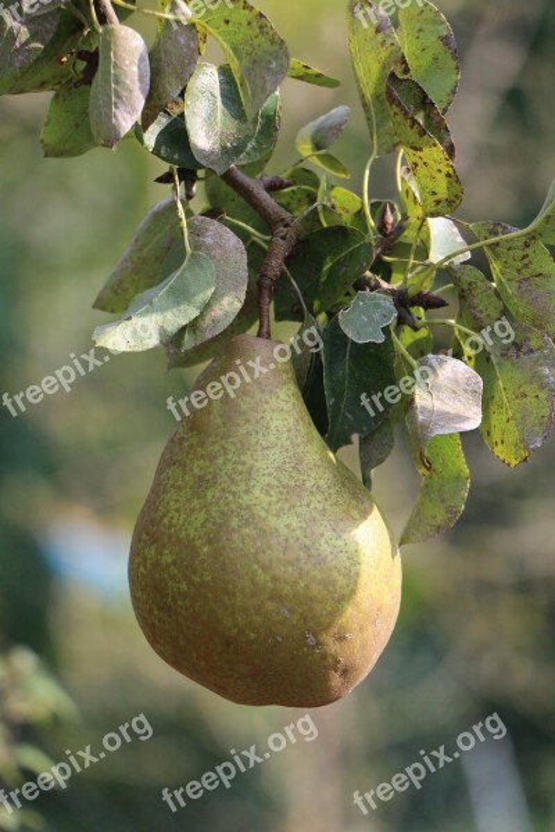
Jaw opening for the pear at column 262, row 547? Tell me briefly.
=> 7 cm or so.
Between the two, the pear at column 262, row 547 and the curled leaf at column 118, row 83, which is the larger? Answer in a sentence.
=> The pear is the larger one.
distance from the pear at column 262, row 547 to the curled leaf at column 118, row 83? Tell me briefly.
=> About 13 cm, straight-line.
